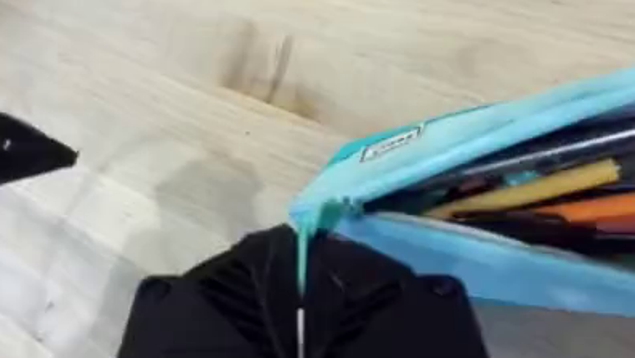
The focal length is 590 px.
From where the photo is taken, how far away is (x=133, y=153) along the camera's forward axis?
418 millimetres

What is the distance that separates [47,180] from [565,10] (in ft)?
1.234

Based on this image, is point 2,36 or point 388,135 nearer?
point 388,135

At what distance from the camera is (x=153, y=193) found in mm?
406

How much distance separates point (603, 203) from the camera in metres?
0.255

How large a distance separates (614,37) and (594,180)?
0.292ft

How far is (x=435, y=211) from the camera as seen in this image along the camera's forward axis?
27.9 centimetres

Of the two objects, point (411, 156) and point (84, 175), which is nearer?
point (411, 156)

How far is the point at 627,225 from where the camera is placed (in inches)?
9.94

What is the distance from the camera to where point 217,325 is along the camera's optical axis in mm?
130

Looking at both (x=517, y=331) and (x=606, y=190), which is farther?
(x=517, y=331)

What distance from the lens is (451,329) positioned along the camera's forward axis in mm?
129

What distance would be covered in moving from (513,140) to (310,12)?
0.628ft

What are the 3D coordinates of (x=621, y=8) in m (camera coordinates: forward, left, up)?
(0.301, -0.151, 0.085)

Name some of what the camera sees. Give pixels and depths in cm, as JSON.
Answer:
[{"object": "bag", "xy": [576, 193], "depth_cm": 26.5}]

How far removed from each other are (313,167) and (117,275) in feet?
0.544

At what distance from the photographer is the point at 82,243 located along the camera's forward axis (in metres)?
0.426

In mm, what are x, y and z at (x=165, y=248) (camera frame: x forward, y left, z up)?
(395, 104, -47)
